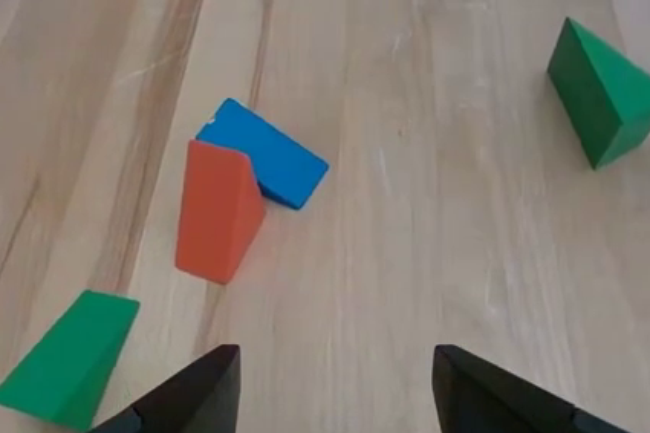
**Question:** If you edit the photo so the red wedge block at [221, 216] and the green block at [615, 98] trade places, would the green block at [615, 98] then be on the left or right of the red wedge block at [221, 216]?
Options: right | left
**Answer:** left

**Question:** If the wrist camera were rolled a half turn about its viewing axis before the shot, which side of the green block at [615, 98] would the red wedge block at [221, 216] appear on, left or right?
Options: left | right
**Answer:** right

